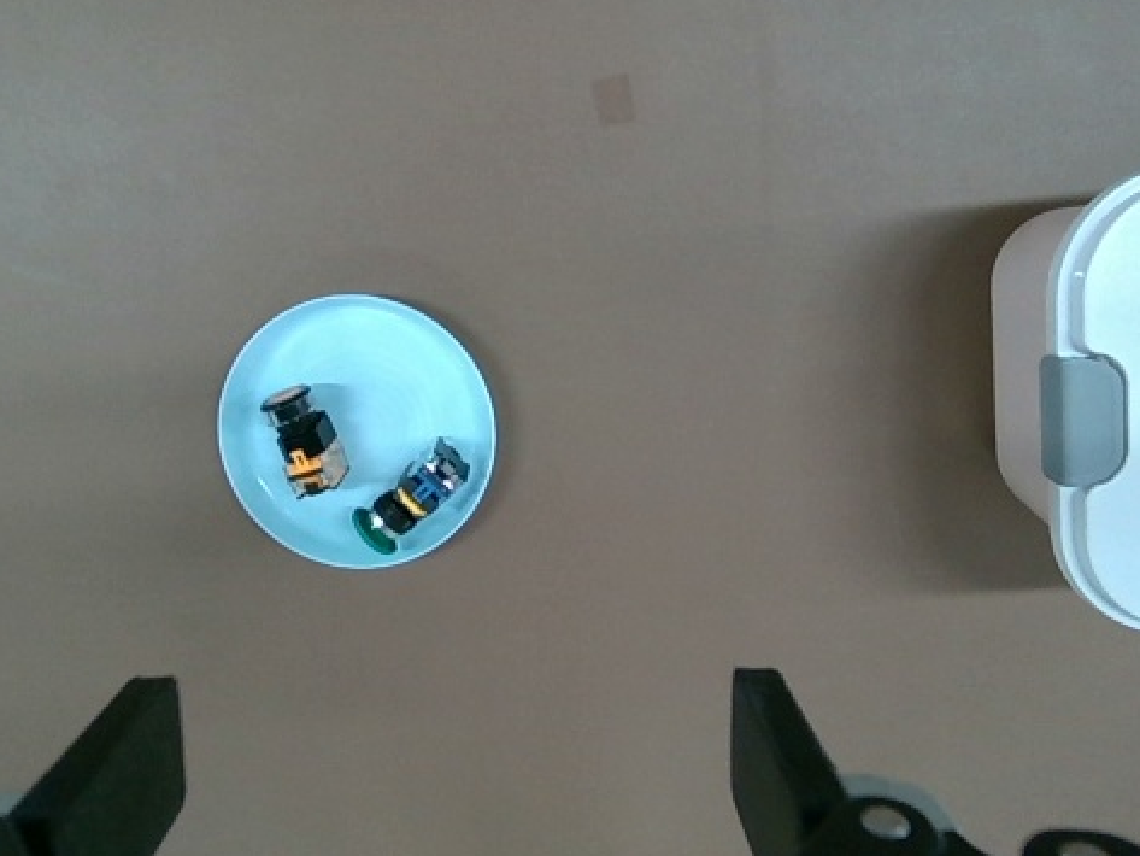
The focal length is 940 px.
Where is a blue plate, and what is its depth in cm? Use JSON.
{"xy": [398, 384], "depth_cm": 62.7}
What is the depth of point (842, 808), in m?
0.11
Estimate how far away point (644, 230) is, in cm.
60.4
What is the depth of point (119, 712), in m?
0.14
